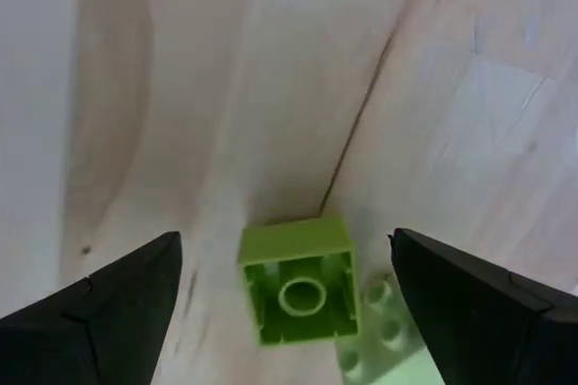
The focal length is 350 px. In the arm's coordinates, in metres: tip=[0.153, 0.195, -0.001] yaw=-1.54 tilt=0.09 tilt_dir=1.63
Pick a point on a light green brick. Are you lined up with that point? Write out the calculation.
Light green brick: pixel (299, 280)
Where the gripper would land: (296, 250)
Offset right in the picture ~ 0.000 m
Offset up in the picture ~ -0.002 m
Picture right, in the arm's axes = (cos(yaw), sin(yaw)) = (cos(-1.54), sin(-1.54)) = (0.031, -1.000)
Picture up, in the arm's axes = (-sin(yaw), cos(yaw)) = (1.000, 0.031)
Move = offset right * picture right + offset up * picture up = 0.000 * (0.031, -1.000) + (-0.002) * (1.000, 0.031) = (-0.002, 0.000) m
Target = tip + move = (0.153, 0.195) + (-0.002, 0.000) = (0.151, 0.195) m
Distance to move = sqrt((-0.002)**2 + 0.000**2) = 0.002 m
Lined up (within 0.02 m)? 0.002 < 0.02, so yes
